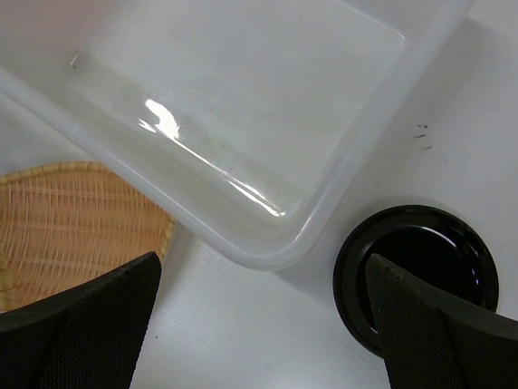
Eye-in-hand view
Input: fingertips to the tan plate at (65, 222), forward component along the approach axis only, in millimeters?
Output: The forward distance from the fingertips along the gripper's pointing direction to the tan plate at (65, 222) is 160 millimetres.
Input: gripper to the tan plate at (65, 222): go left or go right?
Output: Measured against the claw, the tan plate at (65, 222) lies left.
